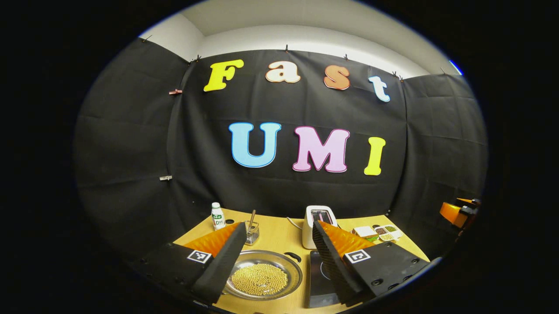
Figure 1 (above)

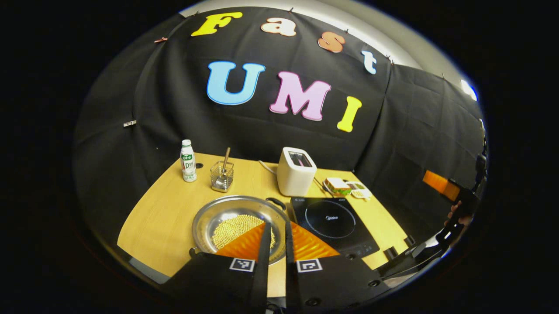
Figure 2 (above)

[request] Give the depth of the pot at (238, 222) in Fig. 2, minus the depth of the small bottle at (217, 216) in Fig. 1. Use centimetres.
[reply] -15.2
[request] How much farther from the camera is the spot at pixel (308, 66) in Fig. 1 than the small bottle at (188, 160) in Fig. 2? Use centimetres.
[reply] 30.7
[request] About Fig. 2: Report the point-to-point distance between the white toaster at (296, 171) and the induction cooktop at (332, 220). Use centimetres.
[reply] 24.6
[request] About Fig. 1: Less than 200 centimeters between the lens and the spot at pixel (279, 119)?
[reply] Yes.
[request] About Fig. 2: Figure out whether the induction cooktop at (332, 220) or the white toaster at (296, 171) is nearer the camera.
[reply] induction cooktop
